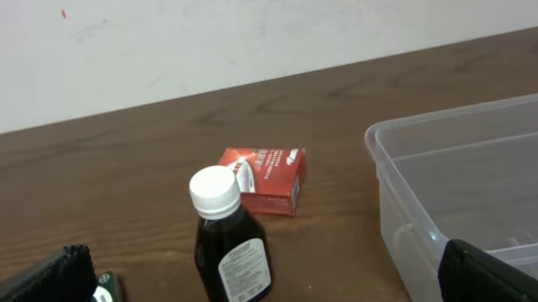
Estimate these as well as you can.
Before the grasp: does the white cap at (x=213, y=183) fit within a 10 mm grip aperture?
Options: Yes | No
No
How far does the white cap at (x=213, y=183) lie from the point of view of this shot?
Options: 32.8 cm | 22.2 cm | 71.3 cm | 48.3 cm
22.2 cm
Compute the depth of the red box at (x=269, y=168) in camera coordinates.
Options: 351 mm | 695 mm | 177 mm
351 mm
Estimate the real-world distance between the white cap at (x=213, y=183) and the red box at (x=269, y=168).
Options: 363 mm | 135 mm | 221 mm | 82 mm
135 mm
